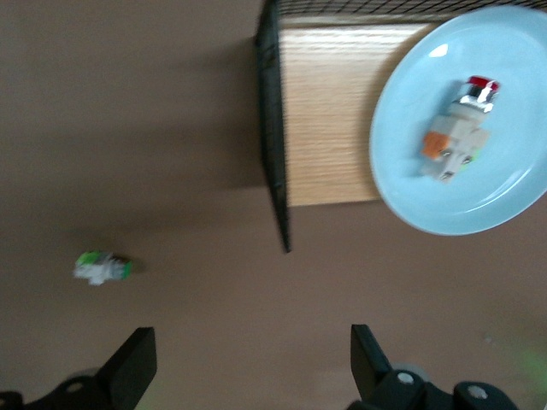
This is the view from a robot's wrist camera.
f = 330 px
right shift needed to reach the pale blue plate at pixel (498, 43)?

yes

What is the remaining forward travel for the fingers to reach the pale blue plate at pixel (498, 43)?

114 millimetres

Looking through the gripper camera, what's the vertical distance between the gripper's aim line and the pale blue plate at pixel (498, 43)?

185 millimetres up

